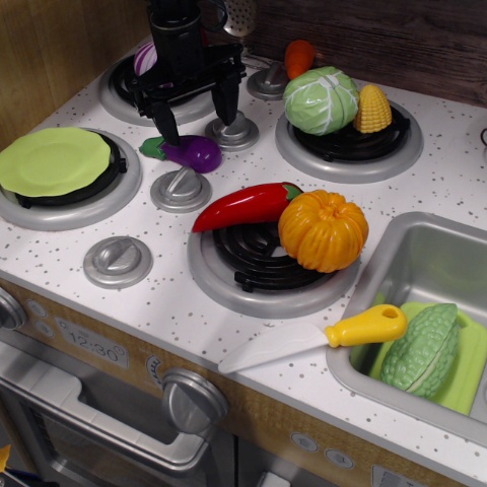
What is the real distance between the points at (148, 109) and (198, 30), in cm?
7.8
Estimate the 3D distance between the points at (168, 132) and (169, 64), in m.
0.059
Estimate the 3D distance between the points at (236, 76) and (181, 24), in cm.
7.6
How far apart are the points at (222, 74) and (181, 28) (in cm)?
7.2
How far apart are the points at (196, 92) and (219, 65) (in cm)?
3.1
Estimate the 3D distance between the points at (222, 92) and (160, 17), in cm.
9.1
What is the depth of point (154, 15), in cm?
47.2
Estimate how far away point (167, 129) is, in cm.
53.2
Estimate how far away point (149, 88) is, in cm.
50.4
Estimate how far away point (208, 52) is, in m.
0.524
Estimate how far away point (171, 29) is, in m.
0.468
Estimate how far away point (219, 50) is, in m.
0.524
